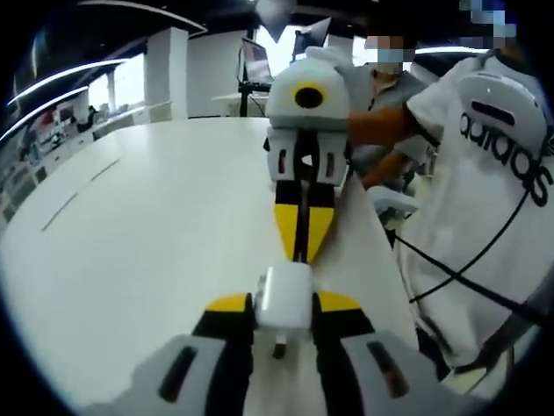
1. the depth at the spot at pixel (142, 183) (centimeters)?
25.2 cm.
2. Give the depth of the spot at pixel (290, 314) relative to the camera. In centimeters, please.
9.3 cm.
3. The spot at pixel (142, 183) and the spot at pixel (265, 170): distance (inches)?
8.5 in.
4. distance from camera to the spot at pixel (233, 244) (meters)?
0.173 m.
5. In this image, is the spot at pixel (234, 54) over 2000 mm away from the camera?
Yes.
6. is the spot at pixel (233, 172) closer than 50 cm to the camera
Yes.
